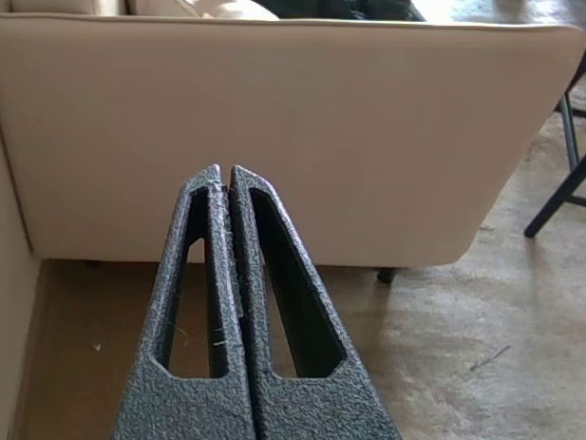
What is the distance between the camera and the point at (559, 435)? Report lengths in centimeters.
It's roughly 126.6 centimeters from the lens.
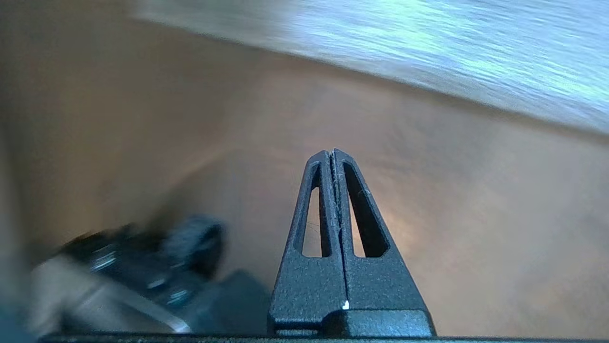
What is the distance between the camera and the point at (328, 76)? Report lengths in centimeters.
It's roughly 45.9 centimeters from the lens.
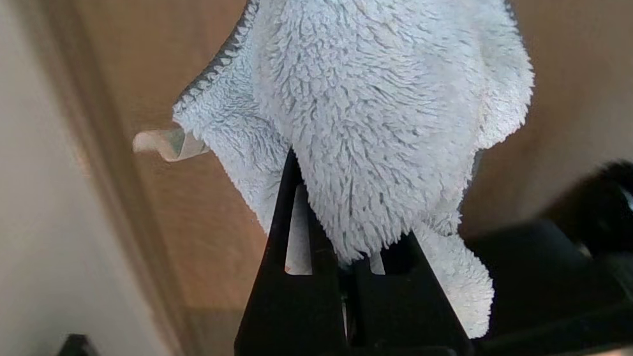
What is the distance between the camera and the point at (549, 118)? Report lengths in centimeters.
It's roughly 47.7 centimeters from the lens.
